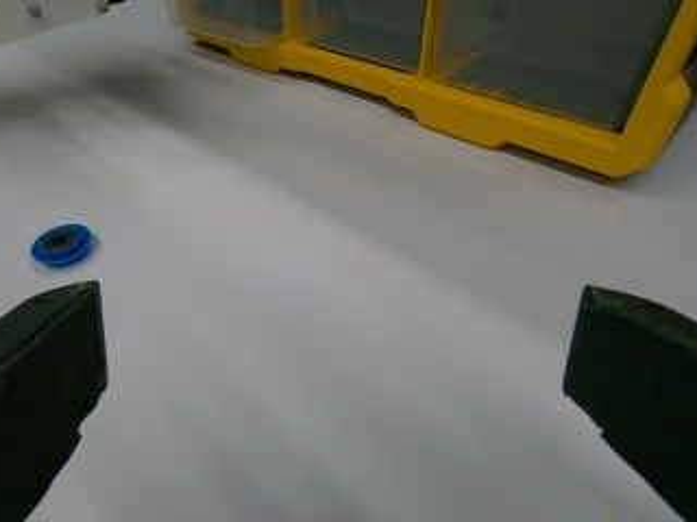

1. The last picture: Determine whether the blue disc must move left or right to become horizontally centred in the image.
right
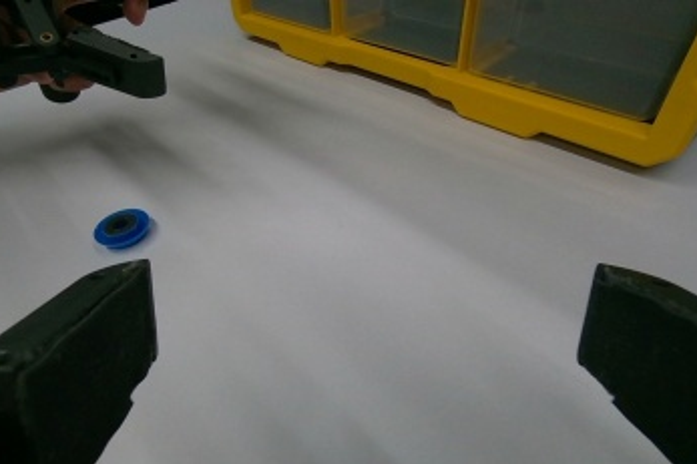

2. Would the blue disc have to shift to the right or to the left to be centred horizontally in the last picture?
right
